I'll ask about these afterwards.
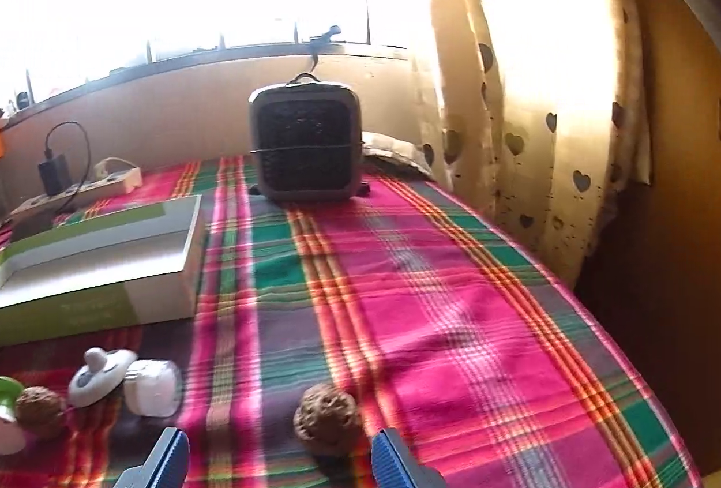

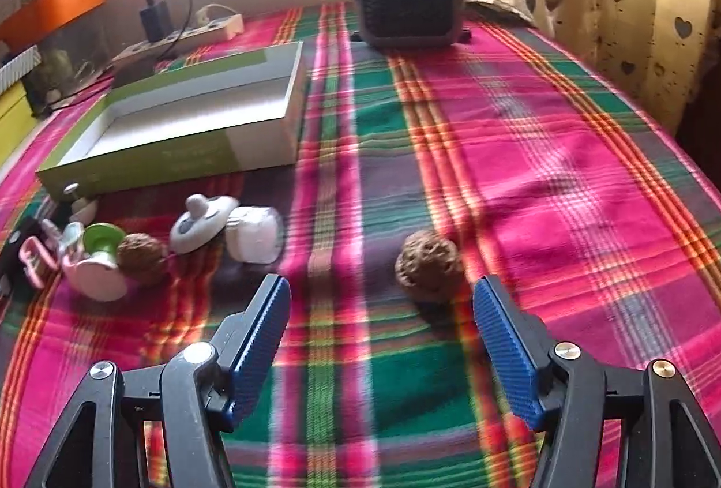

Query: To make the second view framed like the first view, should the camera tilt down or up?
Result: up
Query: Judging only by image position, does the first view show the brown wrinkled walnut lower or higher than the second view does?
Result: lower
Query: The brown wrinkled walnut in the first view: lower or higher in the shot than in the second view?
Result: lower
